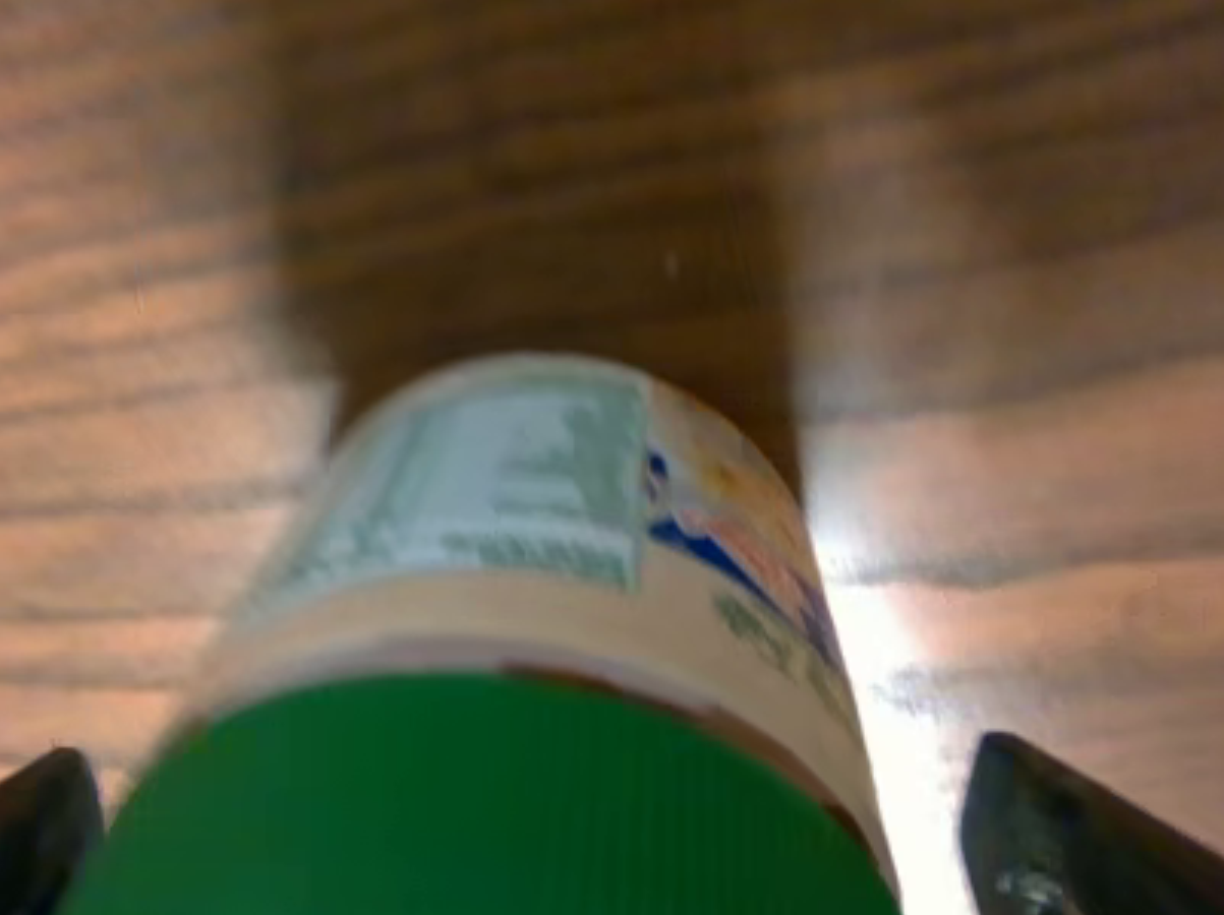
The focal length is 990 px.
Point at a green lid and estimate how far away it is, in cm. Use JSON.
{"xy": [468, 843], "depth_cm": 5.3}
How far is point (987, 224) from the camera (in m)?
0.108
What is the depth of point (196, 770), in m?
0.064
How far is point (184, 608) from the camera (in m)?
0.148
